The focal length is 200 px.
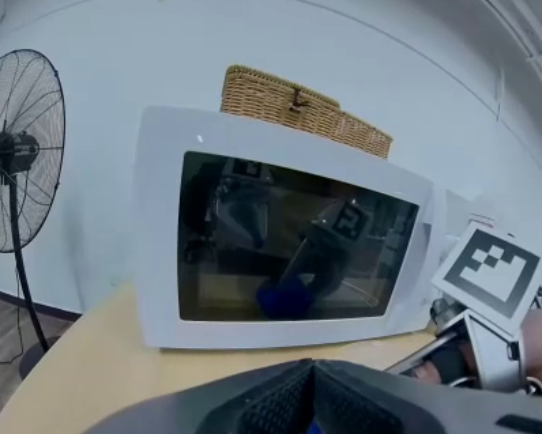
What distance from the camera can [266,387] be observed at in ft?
0.214

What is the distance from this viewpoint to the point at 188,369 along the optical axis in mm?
186

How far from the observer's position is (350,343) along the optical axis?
9.65 inches

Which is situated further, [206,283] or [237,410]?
[206,283]

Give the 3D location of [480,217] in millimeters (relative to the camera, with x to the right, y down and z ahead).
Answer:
(1540, -79, 1080)

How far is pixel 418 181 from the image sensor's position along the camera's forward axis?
21.5 cm

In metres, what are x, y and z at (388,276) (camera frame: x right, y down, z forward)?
(0.156, 0.077, 0.236)

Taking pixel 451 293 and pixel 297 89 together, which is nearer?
pixel 451 293

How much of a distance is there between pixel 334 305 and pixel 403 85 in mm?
1546

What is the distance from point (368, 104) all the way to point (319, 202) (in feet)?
4.074

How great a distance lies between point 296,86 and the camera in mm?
284

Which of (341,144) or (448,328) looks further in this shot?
(341,144)

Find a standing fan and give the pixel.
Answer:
(4, 157)

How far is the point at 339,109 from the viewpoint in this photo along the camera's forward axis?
0.311 m

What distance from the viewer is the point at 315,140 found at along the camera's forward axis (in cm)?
19.1

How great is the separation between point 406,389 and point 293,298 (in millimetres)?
172

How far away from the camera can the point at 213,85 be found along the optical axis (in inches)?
40.68

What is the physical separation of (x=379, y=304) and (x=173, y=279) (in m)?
0.256
